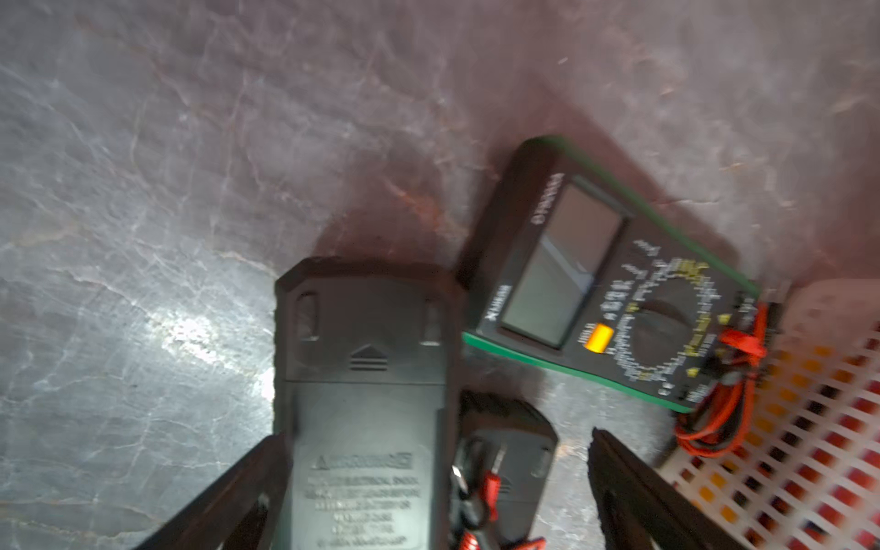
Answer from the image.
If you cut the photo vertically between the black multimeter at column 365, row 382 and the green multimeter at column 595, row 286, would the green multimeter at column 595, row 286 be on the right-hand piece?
yes

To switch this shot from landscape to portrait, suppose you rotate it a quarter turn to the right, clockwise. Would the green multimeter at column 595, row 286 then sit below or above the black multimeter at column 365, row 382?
below

